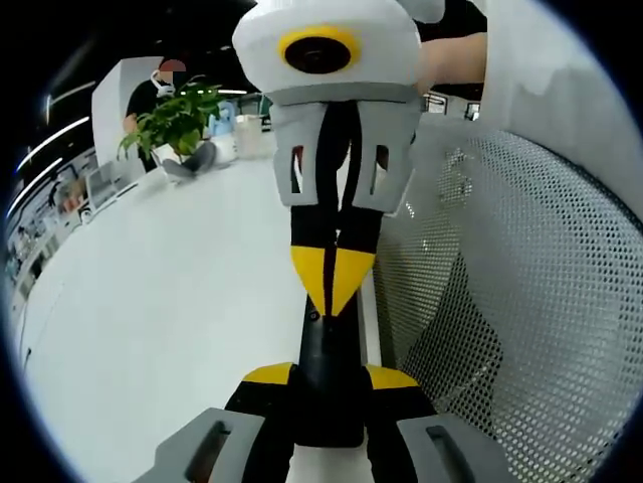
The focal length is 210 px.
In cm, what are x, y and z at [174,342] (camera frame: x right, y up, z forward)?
(-13.2, -6.8, 13.2)

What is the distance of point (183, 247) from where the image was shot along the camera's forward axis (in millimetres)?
231

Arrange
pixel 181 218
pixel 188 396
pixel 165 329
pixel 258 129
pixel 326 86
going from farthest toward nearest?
pixel 258 129 > pixel 181 218 > pixel 165 329 > pixel 188 396 > pixel 326 86

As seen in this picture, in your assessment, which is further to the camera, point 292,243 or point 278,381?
point 292,243

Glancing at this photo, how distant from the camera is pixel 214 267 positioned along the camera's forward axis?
202 mm

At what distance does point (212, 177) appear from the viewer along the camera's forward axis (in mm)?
459

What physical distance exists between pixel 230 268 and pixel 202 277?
33 mm

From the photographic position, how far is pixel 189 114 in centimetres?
37.2

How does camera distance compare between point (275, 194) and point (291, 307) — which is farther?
point (275, 194)

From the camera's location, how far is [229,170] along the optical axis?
1.610 ft

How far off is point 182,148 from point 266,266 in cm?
56.4

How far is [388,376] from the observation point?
0.289ft

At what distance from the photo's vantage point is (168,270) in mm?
197

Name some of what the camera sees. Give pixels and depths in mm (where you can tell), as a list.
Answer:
- slim black remote control (327,347): 116 mm
- potted plant (176,121): 380 mm
- person (151,91)
- white table (171,302): 163 mm

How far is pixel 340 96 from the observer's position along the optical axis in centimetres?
8.2

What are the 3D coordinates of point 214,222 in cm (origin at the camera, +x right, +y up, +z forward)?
(-17.3, 5.5, 27.4)

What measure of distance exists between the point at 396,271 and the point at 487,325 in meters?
0.109

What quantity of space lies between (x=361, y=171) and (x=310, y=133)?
3.5 cm
